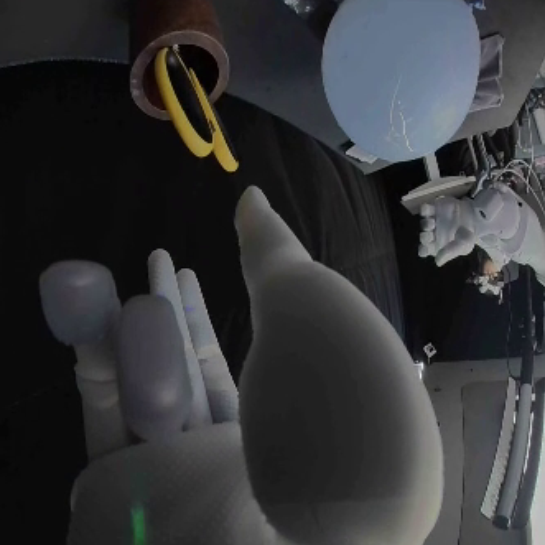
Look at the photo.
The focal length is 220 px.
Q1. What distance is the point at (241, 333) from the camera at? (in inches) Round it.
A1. Looks like 26 inches.

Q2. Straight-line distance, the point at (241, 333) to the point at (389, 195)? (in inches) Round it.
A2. That's roughly 106 inches.

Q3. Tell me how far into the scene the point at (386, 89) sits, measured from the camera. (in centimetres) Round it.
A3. Looks like 18 centimetres.

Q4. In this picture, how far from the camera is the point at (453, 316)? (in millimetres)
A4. Maybe 2206 millimetres.

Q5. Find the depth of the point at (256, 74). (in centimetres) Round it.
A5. It's roughly 30 centimetres from the lens.

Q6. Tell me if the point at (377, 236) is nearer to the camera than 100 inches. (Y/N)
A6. Y

